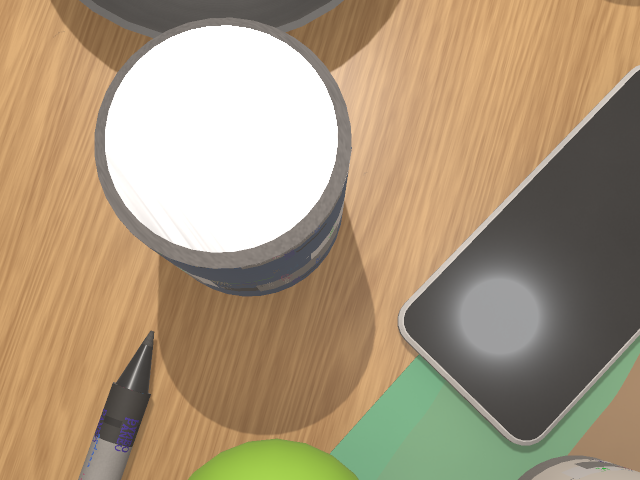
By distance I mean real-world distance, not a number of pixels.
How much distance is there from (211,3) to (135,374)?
152mm

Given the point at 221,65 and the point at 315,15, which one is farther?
the point at 315,15

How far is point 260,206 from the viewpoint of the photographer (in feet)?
0.814

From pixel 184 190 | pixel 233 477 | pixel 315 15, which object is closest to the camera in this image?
pixel 184 190

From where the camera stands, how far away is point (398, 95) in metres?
0.366

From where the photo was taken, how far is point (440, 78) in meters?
0.367

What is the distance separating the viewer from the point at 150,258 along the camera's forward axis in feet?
1.171

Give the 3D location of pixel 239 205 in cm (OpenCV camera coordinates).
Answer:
(-2.3, -1.0, 24.8)

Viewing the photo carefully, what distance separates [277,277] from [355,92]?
0.103 m

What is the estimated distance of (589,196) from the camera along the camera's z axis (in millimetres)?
350

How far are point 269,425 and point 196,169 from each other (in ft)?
0.445

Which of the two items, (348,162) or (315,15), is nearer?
(348,162)

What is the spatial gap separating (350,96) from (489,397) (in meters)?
0.133

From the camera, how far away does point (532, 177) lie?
35.2cm

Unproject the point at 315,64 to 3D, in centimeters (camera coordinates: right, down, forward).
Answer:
(-0.1, -5.0, 25.5)

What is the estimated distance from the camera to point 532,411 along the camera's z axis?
339 millimetres

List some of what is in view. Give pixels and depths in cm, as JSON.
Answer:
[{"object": "can", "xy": [227, 153], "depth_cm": 25.0}]

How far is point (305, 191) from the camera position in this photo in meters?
0.249
